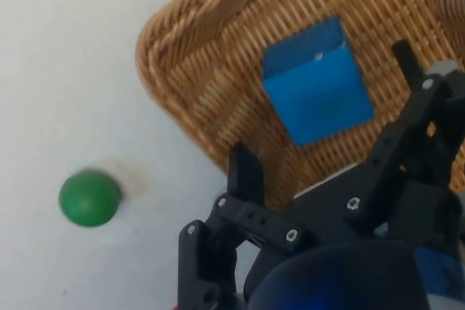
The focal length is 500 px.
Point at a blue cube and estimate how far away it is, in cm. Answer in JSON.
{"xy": [317, 80], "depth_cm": 27.3}
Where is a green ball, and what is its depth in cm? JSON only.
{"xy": [91, 198], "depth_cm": 37.3}
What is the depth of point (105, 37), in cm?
33.5
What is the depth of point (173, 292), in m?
0.485
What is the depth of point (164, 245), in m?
0.448
